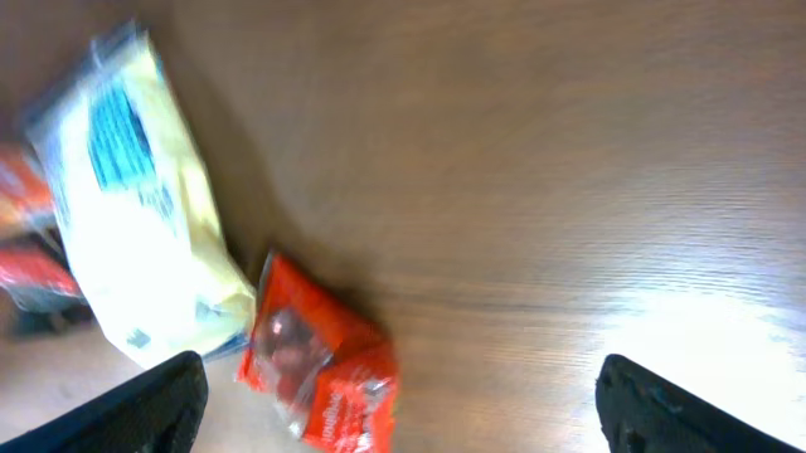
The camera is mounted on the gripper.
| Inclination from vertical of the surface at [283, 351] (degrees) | 65 |
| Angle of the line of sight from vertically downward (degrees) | 25 |
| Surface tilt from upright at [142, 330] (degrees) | 77 |
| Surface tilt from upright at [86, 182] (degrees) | 80 |
